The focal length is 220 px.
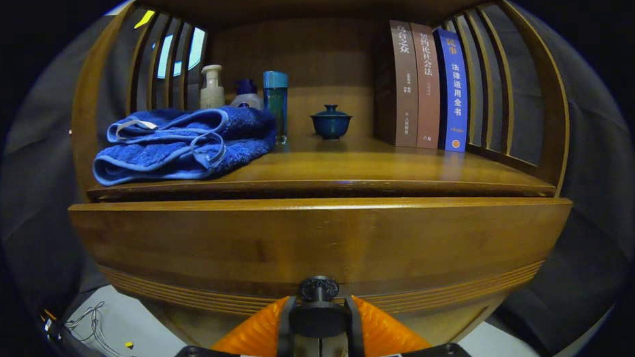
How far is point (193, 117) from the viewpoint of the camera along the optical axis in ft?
0.586

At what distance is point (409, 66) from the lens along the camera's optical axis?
10.91 inches

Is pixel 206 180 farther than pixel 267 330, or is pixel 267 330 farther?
pixel 206 180

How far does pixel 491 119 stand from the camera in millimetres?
256

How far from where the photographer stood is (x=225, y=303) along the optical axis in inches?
5.09

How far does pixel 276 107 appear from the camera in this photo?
13.19 inches

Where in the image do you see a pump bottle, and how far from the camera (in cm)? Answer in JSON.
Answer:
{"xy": [212, 88], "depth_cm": 32.9}

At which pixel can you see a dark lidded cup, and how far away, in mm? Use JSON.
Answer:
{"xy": [331, 123], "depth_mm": 355}

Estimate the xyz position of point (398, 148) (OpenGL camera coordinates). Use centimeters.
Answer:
(10.9, 4.9, -28.7)

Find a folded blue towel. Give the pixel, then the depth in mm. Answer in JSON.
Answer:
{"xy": [180, 144], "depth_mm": 158}

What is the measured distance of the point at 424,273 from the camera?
0.125 meters

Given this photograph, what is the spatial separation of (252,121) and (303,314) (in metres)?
0.204

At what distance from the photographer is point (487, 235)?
0.117 metres

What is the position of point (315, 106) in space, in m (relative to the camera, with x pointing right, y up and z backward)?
(-0.005, 0.180, -0.457)

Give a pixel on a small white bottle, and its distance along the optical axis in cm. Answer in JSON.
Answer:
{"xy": [248, 96], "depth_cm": 35.0}

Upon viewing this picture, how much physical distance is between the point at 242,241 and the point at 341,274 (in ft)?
0.210

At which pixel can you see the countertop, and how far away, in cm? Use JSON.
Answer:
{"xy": [357, 165], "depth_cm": 18.4}

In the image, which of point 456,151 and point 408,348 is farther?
point 456,151

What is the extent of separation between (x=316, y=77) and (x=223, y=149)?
0.369m

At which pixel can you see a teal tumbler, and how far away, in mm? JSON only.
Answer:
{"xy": [276, 104], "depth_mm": 333}

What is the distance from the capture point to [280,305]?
0.109 m

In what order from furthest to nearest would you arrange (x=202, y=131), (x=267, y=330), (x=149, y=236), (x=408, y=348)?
(x=202, y=131) → (x=149, y=236) → (x=267, y=330) → (x=408, y=348)

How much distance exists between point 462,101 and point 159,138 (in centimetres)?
39.8
